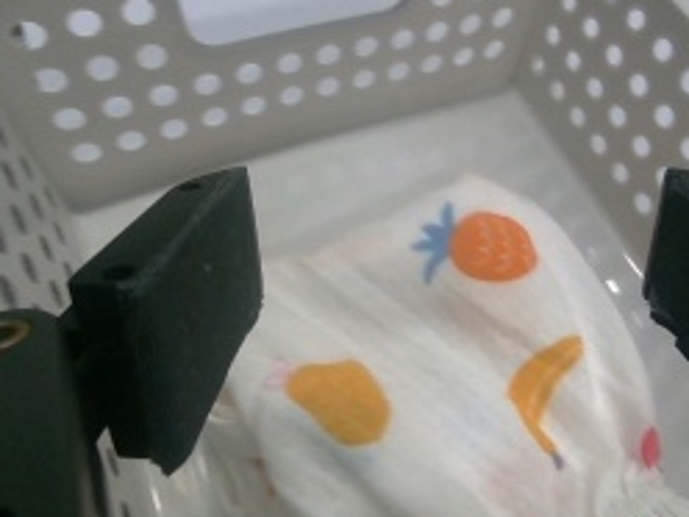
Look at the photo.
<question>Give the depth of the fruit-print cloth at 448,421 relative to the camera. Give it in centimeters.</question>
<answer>16.3 cm.</answer>
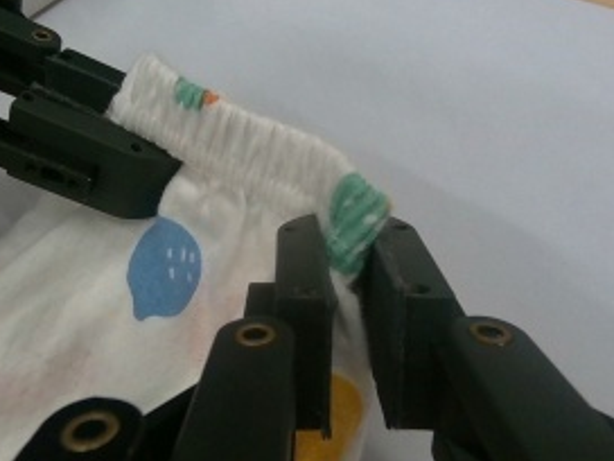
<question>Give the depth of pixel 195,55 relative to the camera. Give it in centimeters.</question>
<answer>23.8 cm.</answer>
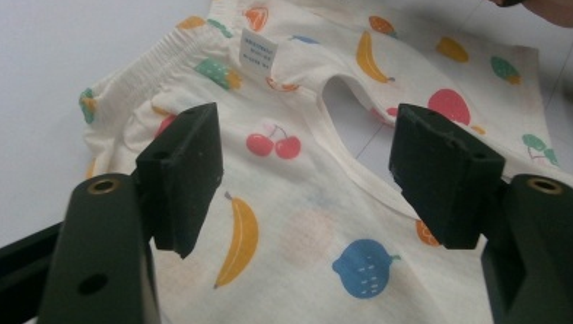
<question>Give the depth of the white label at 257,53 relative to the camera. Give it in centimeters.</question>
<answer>19.4 cm.</answer>
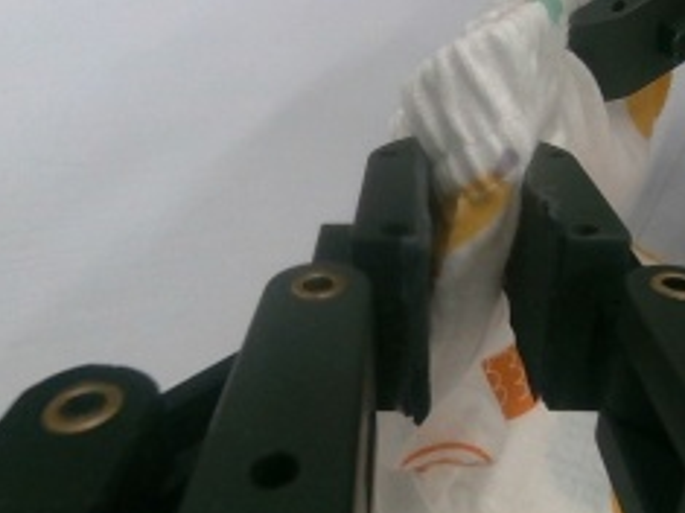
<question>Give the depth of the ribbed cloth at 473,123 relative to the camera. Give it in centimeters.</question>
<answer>9.4 cm.</answer>
